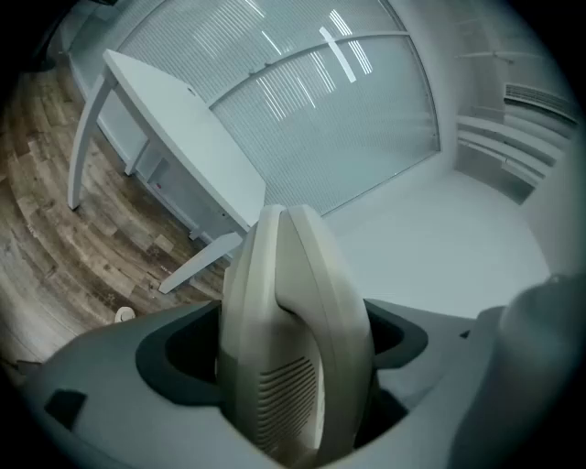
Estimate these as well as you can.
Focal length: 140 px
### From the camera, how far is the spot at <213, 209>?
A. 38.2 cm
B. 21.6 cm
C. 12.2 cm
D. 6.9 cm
A.

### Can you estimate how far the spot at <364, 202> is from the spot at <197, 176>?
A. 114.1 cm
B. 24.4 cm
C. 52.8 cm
A.

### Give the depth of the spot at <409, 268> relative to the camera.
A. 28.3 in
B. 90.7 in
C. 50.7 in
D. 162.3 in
A.

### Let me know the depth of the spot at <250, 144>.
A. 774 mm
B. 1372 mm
A.

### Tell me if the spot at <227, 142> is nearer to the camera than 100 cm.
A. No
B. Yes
B.

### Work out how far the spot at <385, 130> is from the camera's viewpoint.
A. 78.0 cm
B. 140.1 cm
A.

